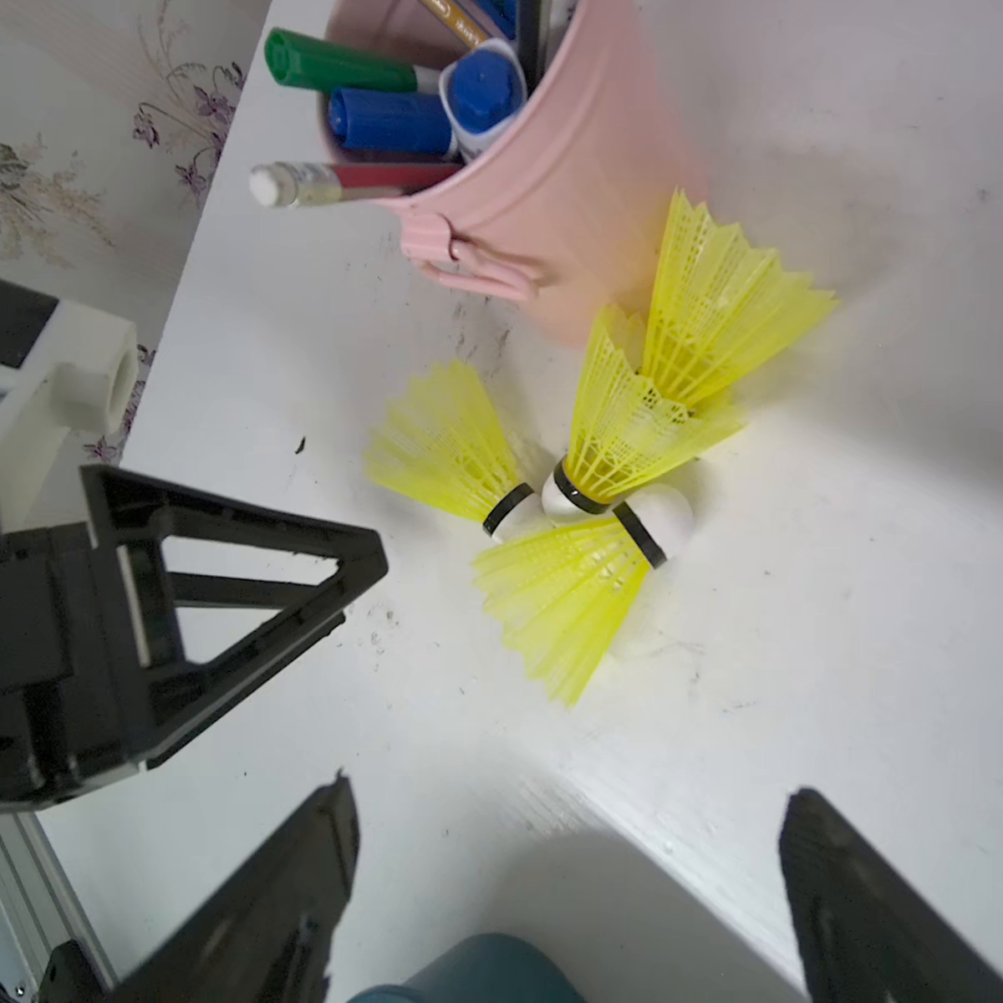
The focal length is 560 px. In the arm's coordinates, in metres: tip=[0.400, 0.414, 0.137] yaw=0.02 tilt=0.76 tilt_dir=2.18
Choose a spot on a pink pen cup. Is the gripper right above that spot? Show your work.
Pink pen cup: pixel (554, 201)
Where the gripper would land: (713, 696)
Error right in the image ≈ -0.018 m
Error up in the image ≈ 0.134 m
Image right, in the arm's axes = (cos(yaw), sin(yaw)) = (cos(0.02), sin(0.02)) = (1.000, 0.020)
Image up, in the arm's axes = (-sin(yaw), cos(yaw)) = (-0.020, 1.000)
Move = error right × image right + error up × image up = -0.018 × (1.000, 0.020) + 0.134 × (-0.020, 1.000) = (-0.021, 0.134) m
Target = tip + move = (0.400, 0.414) + (-0.021, 0.134) = (0.379, 0.548) m
Length of the move = √((-0.021)² + 0.134²) = 0.136 m
Lined up (within 0.02 m)? 0.136 ≥ 0.02, so no
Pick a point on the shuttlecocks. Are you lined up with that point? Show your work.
Shuttlecocks: pixel (561, 599)
Where the gripper would land: (713, 696)
Error right in the image ≈ -0.045 m
Error up in the image ≈ 0.033 m
Image right, in the arm's axes = (cos(yaw), sin(yaw)) = (cos(0.02), sin(0.02)) = (1.000, 0.020)
Image up, in the arm's axes = (-sin(yaw), cos(yaw)) = (-0.020, 1.000)
Move = error right × image right + error up × image up = -0.045 × (1.000, 0.020) + 0.033 × (-0.020, 1.000) = (-0.046, 0.032) m
Target = tip + move = (0.400, 0.414) + (-0.046, 0.032) = (0.354, 0.446) m
Length of the move = √((-0.046)² + 0.032²) = 0.056 m
Lined up (within 0.02 m)? 0.056 ≥ 0.02, so no
